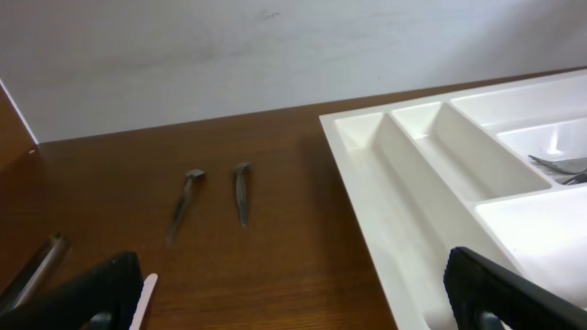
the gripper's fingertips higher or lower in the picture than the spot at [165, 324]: Higher.
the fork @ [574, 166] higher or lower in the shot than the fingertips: Higher.
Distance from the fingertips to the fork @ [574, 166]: 16.1 inches.
